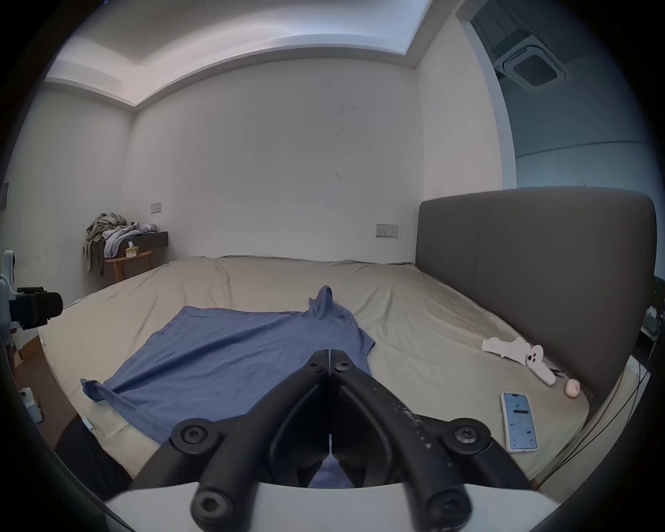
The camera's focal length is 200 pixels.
I need to know which is nearer the camera, the point at (366, 265) or the point at (381, 401). The point at (381, 401).
Check whether the distance from the camera to the point at (319, 164) is below 300 centimetres. Return a boolean. True
how far is the point at (319, 164) from the point at (231, 247) in real life
Roughly is fine. Spell it out. Ninety-eight centimetres.
I'm wondering how far the point at (381, 401) is from the point at (403, 195). Roughly is fine. Spell it out. One hundred fifty-seven centimetres.
Could you estimate how far the point at (403, 195) is from the camera? Roughly is fine. Spell it out. One hundred forty-one centimetres.
Guess how far the point at (231, 247) is from the lens. Roughly is fine. Spell it out. One hundred fifty-one centimetres.
